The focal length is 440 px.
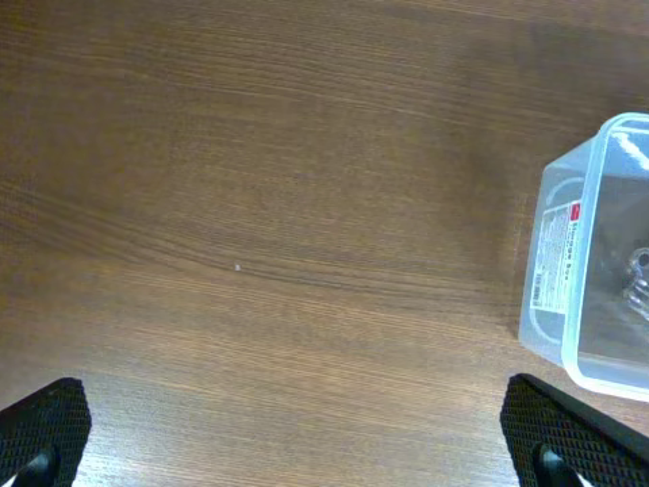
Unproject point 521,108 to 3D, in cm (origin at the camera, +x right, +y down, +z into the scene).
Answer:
(17.7, -12.1, 40.5)

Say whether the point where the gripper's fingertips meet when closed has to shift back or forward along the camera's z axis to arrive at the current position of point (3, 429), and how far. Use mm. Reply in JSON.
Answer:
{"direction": "back", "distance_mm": 29}

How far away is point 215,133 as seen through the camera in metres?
0.402

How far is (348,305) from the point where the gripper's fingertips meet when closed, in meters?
0.299

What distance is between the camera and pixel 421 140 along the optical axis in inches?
15.85

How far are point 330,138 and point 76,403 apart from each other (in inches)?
13.56

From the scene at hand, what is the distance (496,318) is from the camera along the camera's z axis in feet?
1.285

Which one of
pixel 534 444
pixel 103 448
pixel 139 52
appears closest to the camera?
pixel 534 444

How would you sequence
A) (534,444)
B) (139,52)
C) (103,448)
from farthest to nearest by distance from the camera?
(139,52) > (103,448) > (534,444)

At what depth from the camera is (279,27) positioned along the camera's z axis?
41.0 cm

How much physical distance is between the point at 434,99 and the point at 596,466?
378mm

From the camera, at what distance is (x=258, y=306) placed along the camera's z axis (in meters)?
0.392

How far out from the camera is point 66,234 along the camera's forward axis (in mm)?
395

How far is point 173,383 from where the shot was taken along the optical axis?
38.6 centimetres

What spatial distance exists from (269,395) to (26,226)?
27.7cm

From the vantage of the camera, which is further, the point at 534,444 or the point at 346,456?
the point at 346,456

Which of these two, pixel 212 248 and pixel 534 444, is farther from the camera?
pixel 212 248

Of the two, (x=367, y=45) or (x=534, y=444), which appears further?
(x=367, y=45)

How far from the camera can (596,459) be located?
0.070 meters

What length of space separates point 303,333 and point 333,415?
0.076 metres

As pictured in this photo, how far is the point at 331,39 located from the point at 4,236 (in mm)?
359

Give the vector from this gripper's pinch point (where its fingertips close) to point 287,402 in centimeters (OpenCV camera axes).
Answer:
(-2.7, 10.7, 29.1)

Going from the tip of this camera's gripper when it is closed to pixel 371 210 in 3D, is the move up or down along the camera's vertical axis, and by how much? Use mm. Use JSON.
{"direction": "up", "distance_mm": 64}

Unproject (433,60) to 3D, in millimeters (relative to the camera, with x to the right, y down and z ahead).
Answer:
(99, -168, 408)

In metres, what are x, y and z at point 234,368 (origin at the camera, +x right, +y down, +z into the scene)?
(-0.081, 0.112, 0.388)

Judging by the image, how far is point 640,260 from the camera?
393 mm

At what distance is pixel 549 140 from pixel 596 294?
141mm
